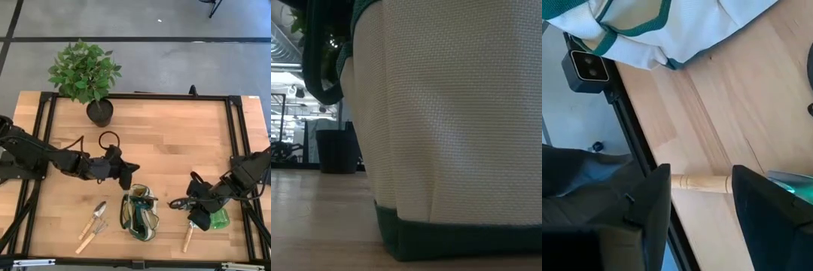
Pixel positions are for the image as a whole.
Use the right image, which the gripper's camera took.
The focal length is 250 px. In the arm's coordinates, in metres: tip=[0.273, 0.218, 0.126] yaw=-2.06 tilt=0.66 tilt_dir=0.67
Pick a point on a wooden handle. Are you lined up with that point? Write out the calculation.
Wooden handle: pixel (701, 181)
Going straight down, the gripper lands at: (781, 141)
Offset right in the picture ≈ -0.069 m
Offset up in the picture ≈ -0.045 m
Picture right, in the arm's axes = (cos(yaw), sin(yaw)) = (cos(-2.06), sin(-2.06)) = (-0.470, -0.883)
Picture up, in the arm's axes = (-sin(yaw), cos(yaw)) = (0.883, -0.470)
Move = offset right × picture right + offset up × picture up = -0.069 × (-0.470, -0.883) + (-0.045) × (0.883, -0.470) = (-0.007, 0.082) m
New position = tip + move = (0.273, 0.218) + (-0.007, 0.082) = (0.266, 0.300) m
Length of the move = √((-0.007)² + 0.082²) = 0.082 m
Lined up (within 0.02 m)? 0.082 ≥ 0.02, so no
